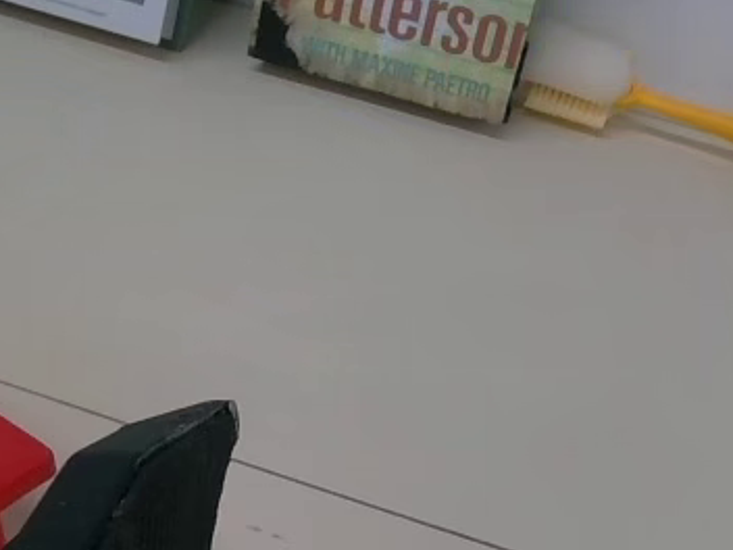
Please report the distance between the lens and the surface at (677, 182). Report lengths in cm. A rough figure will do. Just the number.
52

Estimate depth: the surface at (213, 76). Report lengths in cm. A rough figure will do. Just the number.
54

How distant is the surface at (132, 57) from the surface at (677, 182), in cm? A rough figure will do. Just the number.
36

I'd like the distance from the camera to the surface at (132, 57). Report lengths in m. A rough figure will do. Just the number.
0.55

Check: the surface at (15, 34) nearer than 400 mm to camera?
No.

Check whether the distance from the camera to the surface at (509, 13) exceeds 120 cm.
No.

